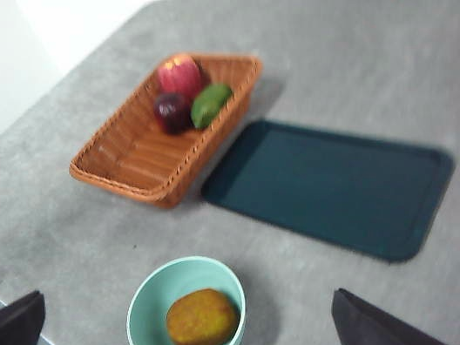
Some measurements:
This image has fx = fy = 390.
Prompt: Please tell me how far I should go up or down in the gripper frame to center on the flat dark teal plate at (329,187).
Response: down 7.6 cm

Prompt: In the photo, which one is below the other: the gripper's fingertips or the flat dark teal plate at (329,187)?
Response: the gripper's fingertips

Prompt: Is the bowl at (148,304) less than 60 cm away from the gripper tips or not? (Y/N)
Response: Y

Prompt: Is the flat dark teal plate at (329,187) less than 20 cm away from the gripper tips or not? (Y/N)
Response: N

